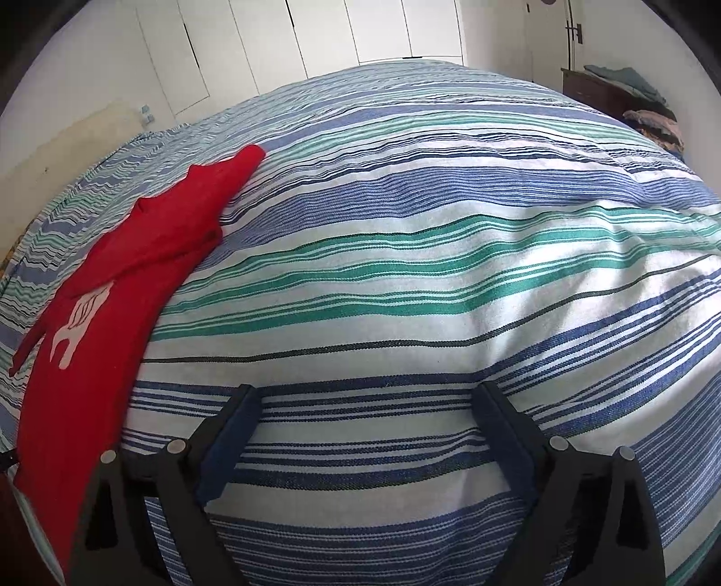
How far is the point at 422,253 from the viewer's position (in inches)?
5.11

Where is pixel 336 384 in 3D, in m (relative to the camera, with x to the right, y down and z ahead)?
(-0.009, 0.026, 0.095)

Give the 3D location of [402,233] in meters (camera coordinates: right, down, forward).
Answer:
(0.021, -0.040, 0.142)

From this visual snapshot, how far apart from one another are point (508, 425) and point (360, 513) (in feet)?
0.164

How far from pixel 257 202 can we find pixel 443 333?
0.188m

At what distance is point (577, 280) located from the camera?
9.9cm

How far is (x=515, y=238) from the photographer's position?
125 mm

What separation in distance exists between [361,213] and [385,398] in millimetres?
112

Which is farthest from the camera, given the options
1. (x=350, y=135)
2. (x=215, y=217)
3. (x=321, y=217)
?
(x=350, y=135)

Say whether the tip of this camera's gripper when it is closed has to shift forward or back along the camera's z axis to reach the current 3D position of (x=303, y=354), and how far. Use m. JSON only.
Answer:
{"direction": "back", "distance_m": 0.024}

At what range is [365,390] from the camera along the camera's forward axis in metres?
0.092

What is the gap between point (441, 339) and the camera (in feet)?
0.324

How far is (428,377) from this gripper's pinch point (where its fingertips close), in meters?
0.046

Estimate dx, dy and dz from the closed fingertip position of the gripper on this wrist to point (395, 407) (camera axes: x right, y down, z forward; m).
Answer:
(0.009, -0.004, -0.043)

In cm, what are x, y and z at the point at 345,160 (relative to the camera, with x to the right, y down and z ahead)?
(-1.6, -13.1, 22.0)

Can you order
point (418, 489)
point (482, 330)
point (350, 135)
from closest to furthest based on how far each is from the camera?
point (418, 489) → point (482, 330) → point (350, 135)

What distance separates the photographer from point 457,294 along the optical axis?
0.111m

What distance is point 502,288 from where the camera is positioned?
0.350ft

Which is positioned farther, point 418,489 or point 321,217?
point 321,217

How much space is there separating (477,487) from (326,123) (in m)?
0.407

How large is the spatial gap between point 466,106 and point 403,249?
317 mm

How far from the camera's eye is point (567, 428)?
0.065 metres

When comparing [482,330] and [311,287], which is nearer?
[482,330]

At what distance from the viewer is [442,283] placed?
0.116 metres

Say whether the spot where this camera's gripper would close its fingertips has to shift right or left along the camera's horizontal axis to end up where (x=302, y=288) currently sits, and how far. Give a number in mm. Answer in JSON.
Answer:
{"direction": "left", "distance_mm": 30}

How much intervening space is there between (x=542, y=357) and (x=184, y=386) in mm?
149

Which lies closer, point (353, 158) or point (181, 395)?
point (181, 395)
